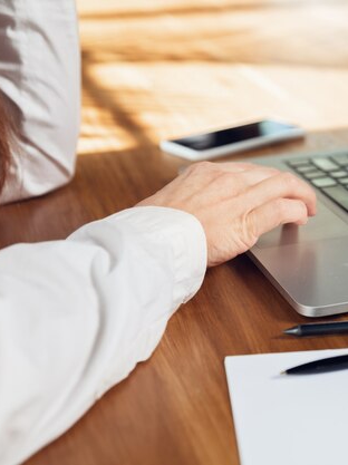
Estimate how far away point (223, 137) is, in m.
1.138
